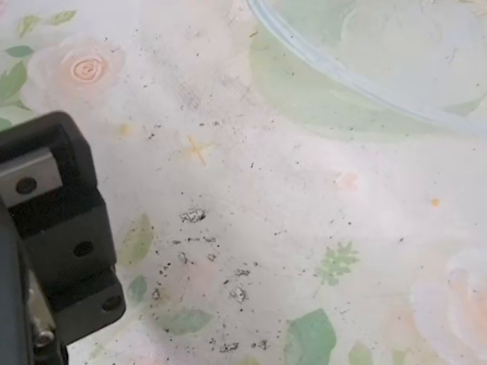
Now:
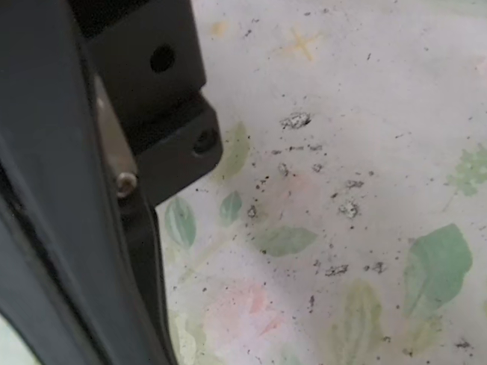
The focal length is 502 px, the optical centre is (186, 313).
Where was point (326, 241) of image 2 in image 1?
[219, 321]
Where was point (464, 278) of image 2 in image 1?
[330, 354]
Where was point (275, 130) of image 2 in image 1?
[176, 222]
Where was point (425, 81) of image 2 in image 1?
[297, 188]
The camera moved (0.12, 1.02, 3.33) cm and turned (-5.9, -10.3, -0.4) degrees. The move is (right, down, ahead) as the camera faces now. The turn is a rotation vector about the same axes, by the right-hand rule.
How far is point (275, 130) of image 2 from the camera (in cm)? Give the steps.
Match in image 1: (176, 222)
Lens distortion: small, but non-square pixels can throw off triangulation
Depth by eye ≈ 32.0 cm
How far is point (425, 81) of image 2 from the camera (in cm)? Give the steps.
Match in image 1: (297, 188)
Lens distortion: small, but non-square pixels can throw off triangulation
Depth by eye ≈ 30.3 cm
